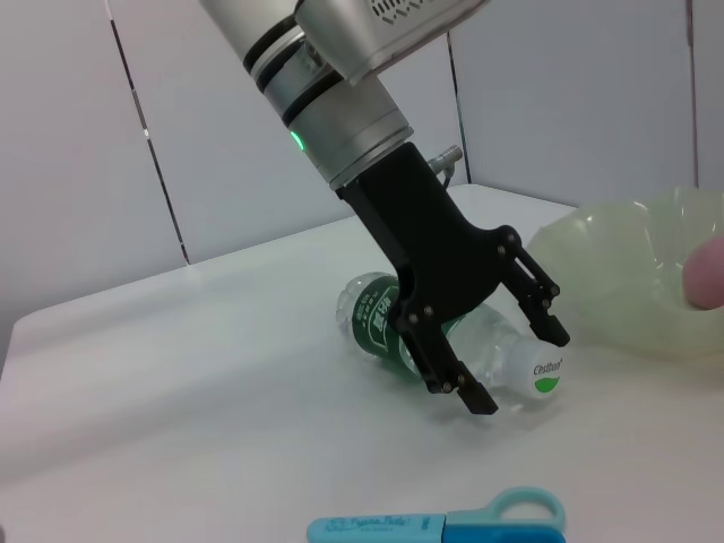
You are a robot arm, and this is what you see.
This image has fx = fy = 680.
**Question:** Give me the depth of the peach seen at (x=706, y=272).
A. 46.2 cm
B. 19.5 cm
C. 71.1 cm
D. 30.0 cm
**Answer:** A. 46.2 cm

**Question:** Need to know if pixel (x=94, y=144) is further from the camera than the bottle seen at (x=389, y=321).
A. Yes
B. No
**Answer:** A. Yes

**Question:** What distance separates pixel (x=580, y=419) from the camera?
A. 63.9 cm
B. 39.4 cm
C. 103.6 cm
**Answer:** B. 39.4 cm

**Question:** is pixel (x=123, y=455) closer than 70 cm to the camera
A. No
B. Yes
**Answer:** B. Yes

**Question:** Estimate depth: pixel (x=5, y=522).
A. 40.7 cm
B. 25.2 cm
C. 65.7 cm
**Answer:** A. 40.7 cm

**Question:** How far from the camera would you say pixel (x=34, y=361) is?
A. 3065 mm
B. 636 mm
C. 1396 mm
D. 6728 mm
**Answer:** B. 636 mm

